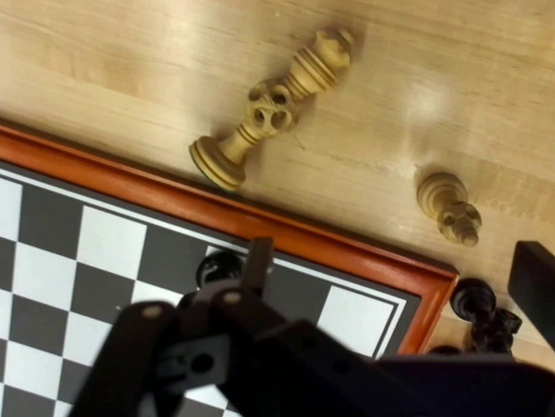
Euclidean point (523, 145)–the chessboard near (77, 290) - 11.6 inches
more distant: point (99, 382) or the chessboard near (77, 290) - the chessboard near (77, 290)
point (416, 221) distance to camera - 10.5 inches
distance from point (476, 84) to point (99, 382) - 9.2 inches
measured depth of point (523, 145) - 9.5 inches
